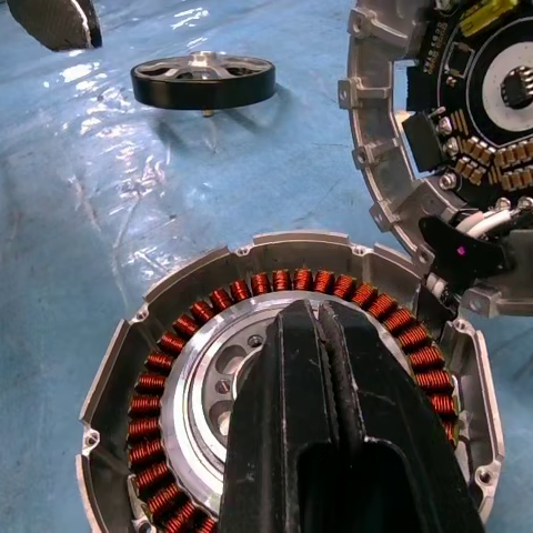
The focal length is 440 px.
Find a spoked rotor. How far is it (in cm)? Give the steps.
Position in the image: (203, 80)
Edge pixels: (131, 81), (274, 81)
Size in pixels = 274 - 131 = 143 px
Real size ≈ 8.0 cm
Depth = focal length · real size / size in pixels = 440 · 8.0 / 143 = 24.6 cm
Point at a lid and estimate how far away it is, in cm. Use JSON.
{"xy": [505, 143], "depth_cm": 8.8}
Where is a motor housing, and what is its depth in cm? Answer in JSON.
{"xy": [167, 365], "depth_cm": 11.6}
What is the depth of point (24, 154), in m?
0.274
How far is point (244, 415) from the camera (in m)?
0.065
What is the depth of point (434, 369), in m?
0.102
